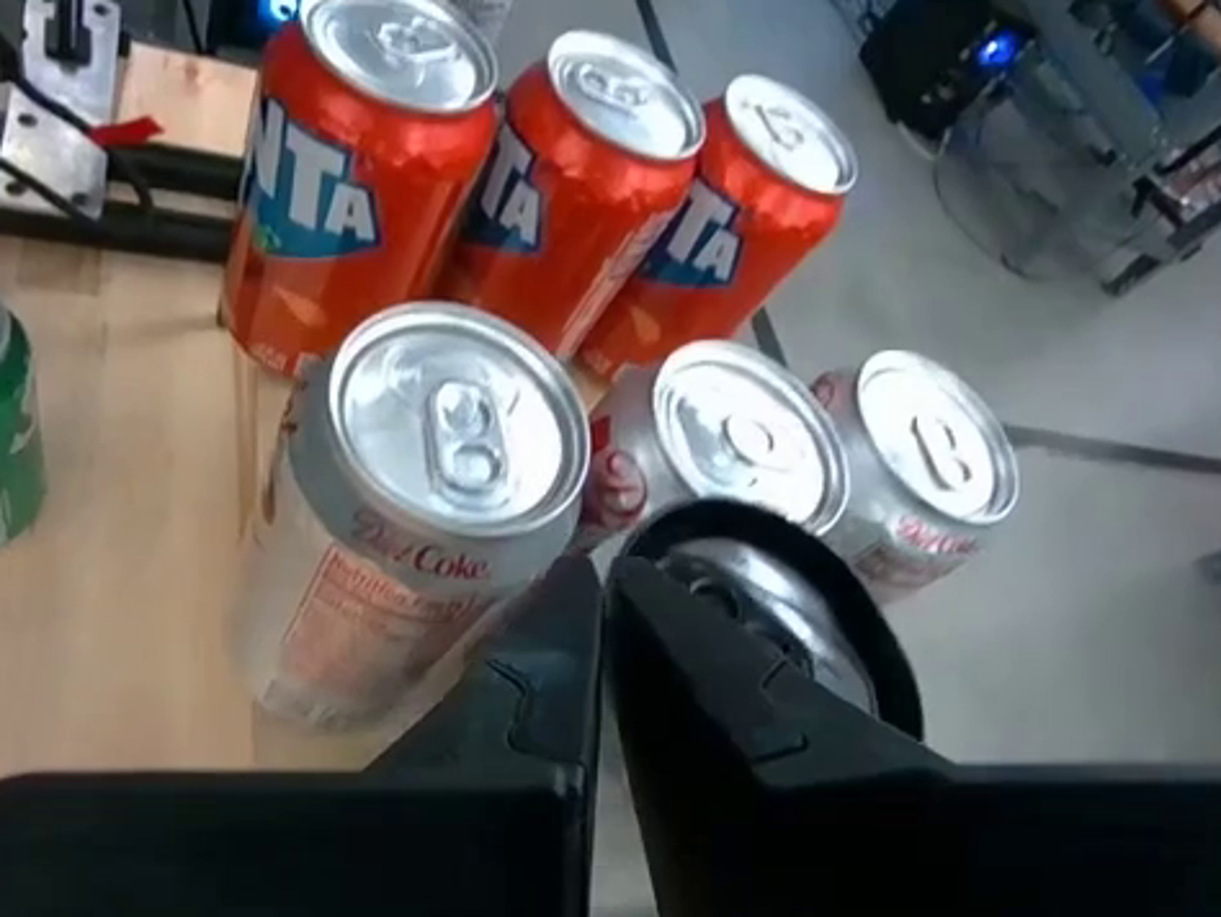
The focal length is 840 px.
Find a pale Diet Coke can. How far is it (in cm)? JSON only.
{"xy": [714, 428], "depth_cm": 19.2}
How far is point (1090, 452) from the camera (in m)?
2.340
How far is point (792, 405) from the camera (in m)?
0.207
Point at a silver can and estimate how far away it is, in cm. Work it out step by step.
Pixel: (428, 464)
Opposite edges: (290, 404), (482, 612)
Apparent size = √((482 − 290)² + (612 − 404)²) = 283 px
Real size ≈ 5.5 cm
Depth = focal length × real size / apparent size = 840 × 5.5 / 283 = 16.3 cm
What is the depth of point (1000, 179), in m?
3.006
